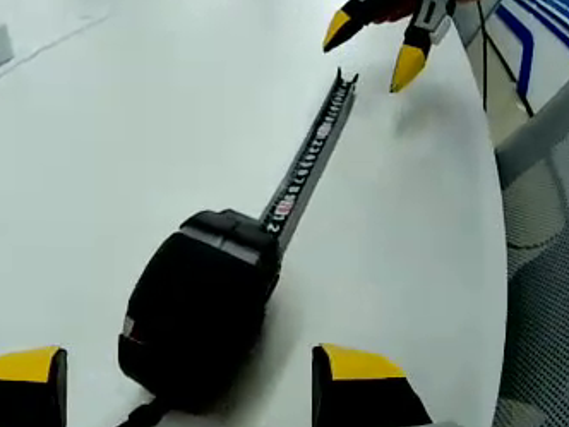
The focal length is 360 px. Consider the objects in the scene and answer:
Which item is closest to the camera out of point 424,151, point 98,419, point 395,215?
point 98,419

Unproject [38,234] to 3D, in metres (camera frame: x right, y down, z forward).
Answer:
(-0.163, 0.017, 0.203)

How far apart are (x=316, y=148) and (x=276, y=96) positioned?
9.5 cm

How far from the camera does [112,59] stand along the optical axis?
0.370 m

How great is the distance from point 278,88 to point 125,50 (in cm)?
20.3

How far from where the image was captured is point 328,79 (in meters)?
0.403

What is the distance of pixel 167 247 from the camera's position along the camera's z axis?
0.122m

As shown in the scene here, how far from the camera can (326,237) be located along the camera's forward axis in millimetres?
249

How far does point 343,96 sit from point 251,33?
202 millimetres

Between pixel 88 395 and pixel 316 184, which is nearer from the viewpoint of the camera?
pixel 88 395

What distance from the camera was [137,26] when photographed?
1.459ft

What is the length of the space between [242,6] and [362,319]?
552mm

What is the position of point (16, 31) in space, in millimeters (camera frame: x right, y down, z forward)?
(-419, -295, 410)

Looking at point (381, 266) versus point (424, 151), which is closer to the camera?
point (381, 266)

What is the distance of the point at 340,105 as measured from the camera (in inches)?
13.62

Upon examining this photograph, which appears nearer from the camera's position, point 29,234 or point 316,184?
point 29,234

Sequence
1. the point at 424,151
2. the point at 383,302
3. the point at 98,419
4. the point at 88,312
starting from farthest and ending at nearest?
the point at 424,151 > the point at 383,302 > the point at 88,312 > the point at 98,419

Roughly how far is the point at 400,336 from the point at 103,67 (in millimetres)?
397

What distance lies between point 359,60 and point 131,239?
387mm

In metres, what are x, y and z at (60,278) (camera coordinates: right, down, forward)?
(-0.133, 0.043, 0.187)

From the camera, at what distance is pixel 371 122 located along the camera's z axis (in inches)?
14.03

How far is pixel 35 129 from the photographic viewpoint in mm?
268

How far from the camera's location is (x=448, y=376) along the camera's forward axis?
0.196 m
